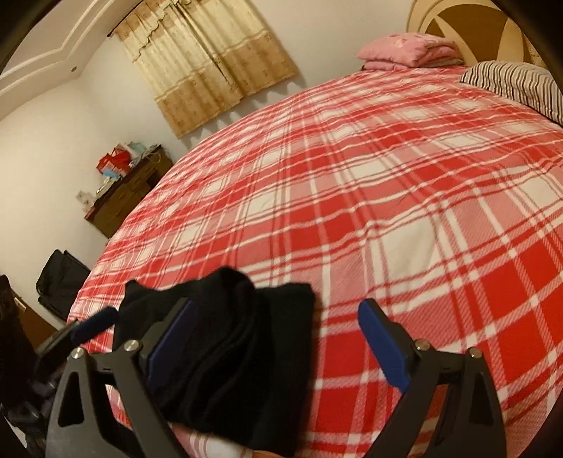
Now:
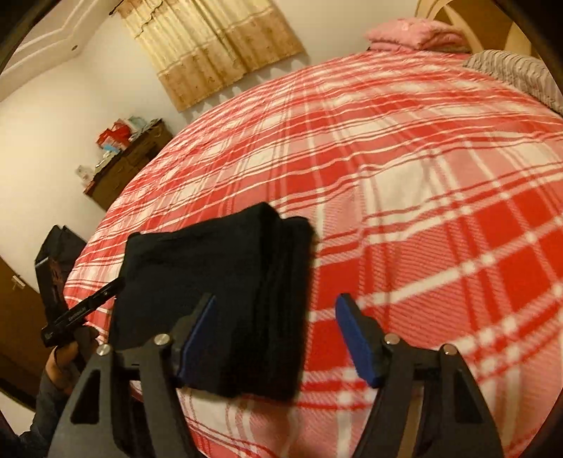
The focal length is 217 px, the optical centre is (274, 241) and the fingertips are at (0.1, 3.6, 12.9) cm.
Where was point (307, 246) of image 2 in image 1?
[309, 315]
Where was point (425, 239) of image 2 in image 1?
[432, 311]
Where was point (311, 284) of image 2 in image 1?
[317, 354]
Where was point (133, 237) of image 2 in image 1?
[130, 285]
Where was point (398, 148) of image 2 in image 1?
[404, 196]
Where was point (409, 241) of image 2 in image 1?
[416, 313]
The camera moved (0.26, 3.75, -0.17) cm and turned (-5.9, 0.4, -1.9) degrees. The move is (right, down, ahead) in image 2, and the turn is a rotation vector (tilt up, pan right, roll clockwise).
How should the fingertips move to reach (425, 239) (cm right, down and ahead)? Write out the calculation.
Match in image 1: (432, 311)
Lens distortion: too large to triangulate
Estimated depth ≈ 11.1 cm
Right of the camera ≈ 9.4 cm
Down from the camera ≈ -0.1 cm
Offset = (right, down, depth) - fingertips = (9.4, -0.1, 11.1) - (0.1, 3.6, 12.9) = (9.3, -3.7, -1.8) cm
Is that point where the fingertips would close? no
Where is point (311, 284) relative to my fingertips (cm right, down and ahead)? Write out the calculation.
Match in image 1: (317, 354)
Lens distortion: too large to triangulate
Estimated depth ≈ 14.7 cm
Right of the camera = (x - centre x) × depth / focal length = (311 - 274) × 14.7 / 217 = 2.5 cm
Down from the camera = (y - centre y) × depth / focal length = (284 - 241) × 14.7 / 217 = 2.9 cm
Offset = (right, down, depth) - fingertips = (2.5, 2.9, 14.7) - (0.1, 3.6, 12.9) = (2.4, -0.7, 1.8) cm
Is that point where the fingertips would close? no
